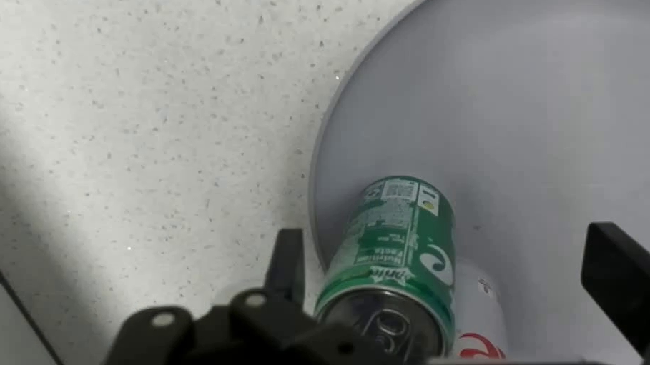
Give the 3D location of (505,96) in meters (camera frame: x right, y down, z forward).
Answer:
(0.089, -0.043, 0.254)

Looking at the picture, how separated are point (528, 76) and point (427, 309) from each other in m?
0.129

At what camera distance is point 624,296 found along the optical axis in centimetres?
13.3

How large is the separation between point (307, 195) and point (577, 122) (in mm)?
148

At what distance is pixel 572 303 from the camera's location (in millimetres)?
294

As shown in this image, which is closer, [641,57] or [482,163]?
[641,57]

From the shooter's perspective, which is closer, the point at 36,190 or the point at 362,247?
the point at 362,247

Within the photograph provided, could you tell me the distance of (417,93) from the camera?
0.262 metres

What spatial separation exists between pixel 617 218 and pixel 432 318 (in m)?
0.141

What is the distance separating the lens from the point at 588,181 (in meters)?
0.263

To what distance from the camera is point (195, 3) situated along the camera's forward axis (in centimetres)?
26.9

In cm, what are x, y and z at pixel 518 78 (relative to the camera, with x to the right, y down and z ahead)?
(9.4, -5.0, 24.9)

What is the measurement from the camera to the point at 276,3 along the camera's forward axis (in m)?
0.261

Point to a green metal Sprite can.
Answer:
[395, 243]

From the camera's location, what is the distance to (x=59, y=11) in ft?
0.934

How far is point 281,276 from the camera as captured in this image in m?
0.129

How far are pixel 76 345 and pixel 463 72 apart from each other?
13.23 inches

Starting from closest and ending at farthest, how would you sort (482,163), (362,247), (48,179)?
(362,247)
(482,163)
(48,179)
